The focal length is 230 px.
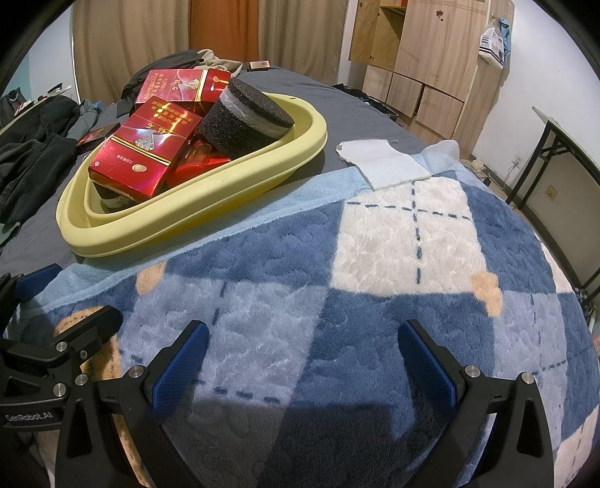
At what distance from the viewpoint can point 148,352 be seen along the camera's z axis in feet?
0.432

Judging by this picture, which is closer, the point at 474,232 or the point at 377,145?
the point at 474,232

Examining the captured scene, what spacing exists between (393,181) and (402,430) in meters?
0.248

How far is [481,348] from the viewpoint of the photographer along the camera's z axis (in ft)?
0.435

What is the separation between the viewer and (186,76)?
191mm

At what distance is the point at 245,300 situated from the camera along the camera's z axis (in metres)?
0.163

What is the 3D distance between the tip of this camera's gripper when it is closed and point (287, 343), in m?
0.027

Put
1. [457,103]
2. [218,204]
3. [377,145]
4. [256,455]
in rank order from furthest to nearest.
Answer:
[457,103], [377,145], [218,204], [256,455]

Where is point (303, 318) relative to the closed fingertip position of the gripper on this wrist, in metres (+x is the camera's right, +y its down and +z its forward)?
(0.002, 0.005, 0.027)

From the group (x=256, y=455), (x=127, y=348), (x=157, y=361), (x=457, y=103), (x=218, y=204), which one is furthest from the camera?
(x=457, y=103)

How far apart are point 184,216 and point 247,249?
2.27 inches

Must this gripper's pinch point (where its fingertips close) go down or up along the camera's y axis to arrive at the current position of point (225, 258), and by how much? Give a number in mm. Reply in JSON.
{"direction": "up", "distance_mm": 35}

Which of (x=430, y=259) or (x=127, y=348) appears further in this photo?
(x=430, y=259)

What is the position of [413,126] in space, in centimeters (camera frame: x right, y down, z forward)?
(89.5, -101.0, 149.0)

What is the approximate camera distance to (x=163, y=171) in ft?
0.588

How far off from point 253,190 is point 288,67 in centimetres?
199.1

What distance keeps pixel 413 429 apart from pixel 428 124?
6.186 feet

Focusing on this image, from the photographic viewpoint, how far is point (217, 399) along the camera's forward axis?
120 millimetres

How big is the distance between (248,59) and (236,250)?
1.742 metres

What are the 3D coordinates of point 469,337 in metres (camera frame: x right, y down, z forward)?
(0.131, 0.062, 0.139)

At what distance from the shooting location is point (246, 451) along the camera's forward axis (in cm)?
10.1

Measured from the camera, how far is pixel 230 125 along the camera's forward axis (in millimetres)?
209

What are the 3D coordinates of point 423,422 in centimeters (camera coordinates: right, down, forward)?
(8.0, 10.6, 10.8)

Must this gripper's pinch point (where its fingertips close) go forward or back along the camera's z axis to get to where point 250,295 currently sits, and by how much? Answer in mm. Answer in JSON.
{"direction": "forward", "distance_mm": 36}

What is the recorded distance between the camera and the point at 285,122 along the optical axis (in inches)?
9.26

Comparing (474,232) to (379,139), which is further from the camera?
(379,139)

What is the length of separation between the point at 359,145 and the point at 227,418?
0.344 meters
